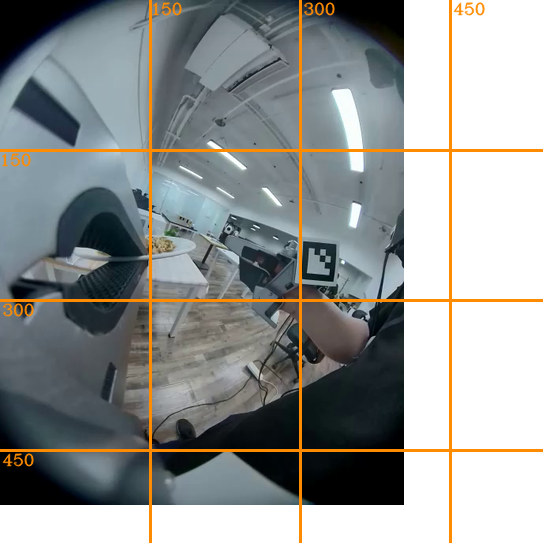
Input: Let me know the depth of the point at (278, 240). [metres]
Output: 4.74 meters
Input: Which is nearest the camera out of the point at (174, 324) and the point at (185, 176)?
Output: the point at (174, 324)
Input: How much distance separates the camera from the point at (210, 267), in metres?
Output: 2.27 meters
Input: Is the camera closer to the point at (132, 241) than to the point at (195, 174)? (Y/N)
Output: Y
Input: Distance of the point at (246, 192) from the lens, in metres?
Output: 5.31 meters
